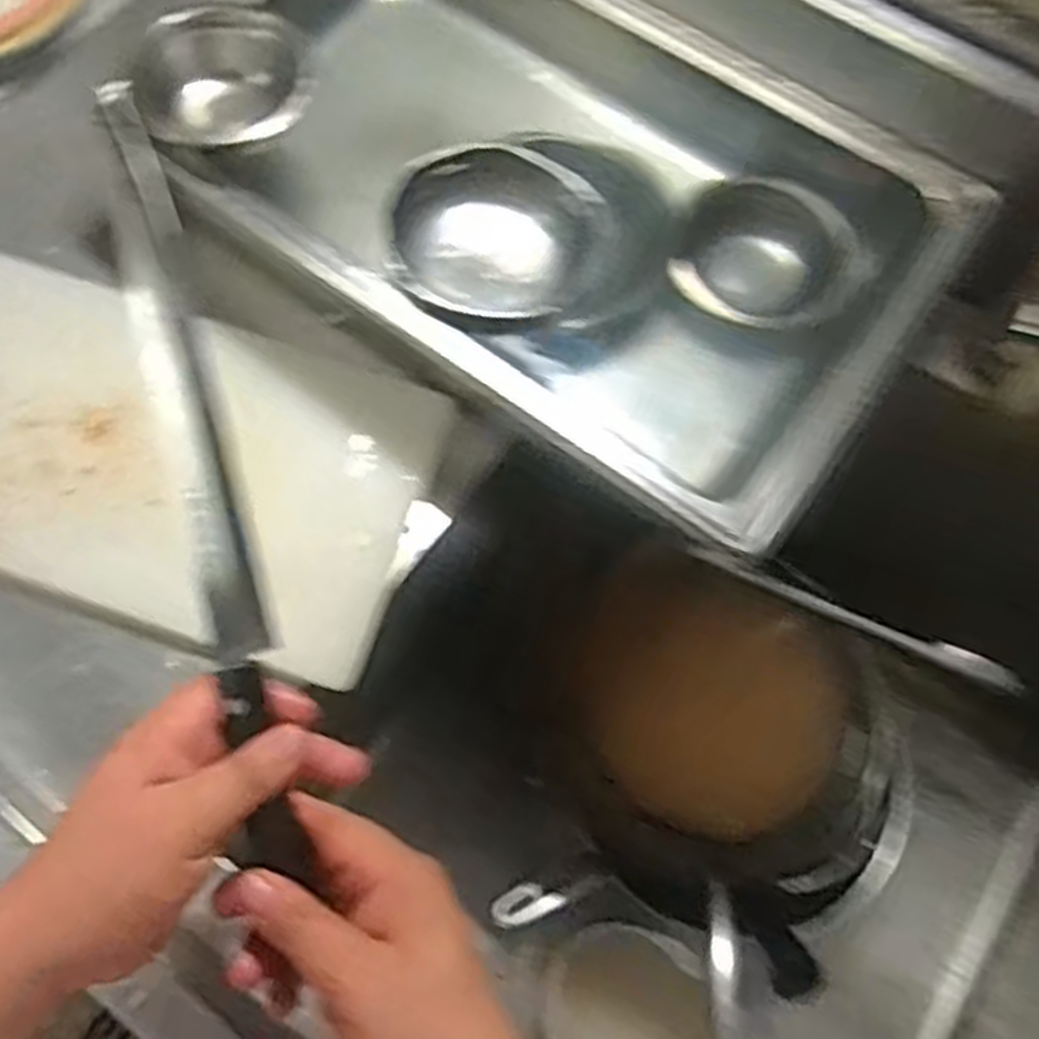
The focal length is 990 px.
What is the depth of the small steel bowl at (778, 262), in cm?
73.7
